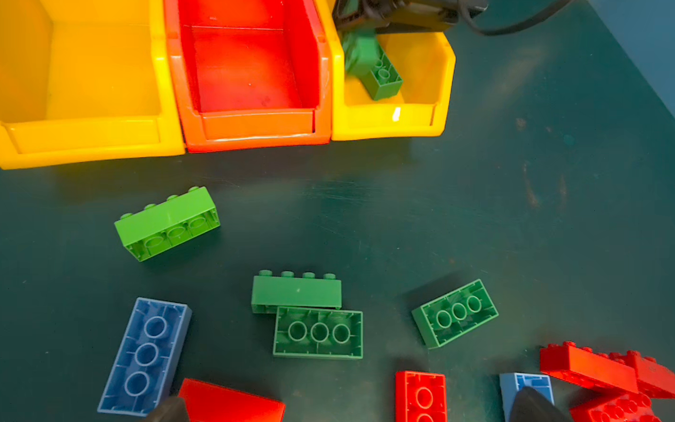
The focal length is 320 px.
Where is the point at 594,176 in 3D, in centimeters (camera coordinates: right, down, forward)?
(31.1, -3.9, 37.5)

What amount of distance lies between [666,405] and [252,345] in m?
0.373

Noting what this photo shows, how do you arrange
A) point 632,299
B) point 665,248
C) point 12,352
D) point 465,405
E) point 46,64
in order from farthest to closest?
point 665,248, point 632,299, point 46,64, point 465,405, point 12,352

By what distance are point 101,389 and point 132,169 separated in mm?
150

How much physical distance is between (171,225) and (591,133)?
49.5cm

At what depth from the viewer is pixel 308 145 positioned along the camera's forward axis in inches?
12.19

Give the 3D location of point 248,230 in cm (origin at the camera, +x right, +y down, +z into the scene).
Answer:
(-7.3, 1.5, 26.6)

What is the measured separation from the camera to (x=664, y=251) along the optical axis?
0.353 meters

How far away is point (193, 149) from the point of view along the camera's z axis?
258 millimetres

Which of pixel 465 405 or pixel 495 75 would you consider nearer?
pixel 465 405

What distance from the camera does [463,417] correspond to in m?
0.245

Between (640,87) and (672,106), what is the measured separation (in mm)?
69

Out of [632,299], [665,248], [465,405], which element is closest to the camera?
[465,405]

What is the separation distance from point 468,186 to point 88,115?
0.356m

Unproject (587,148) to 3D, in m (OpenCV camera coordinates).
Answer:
(0.318, -0.075, 0.393)

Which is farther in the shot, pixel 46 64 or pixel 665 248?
pixel 665 248

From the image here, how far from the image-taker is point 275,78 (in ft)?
1.085

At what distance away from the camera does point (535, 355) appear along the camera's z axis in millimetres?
275

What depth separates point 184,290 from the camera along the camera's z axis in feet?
0.788

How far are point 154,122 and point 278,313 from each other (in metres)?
0.159

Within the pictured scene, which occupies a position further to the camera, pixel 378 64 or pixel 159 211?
pixel 378 64

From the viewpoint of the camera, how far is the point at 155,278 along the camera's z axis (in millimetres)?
239

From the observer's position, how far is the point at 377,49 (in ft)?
1.087
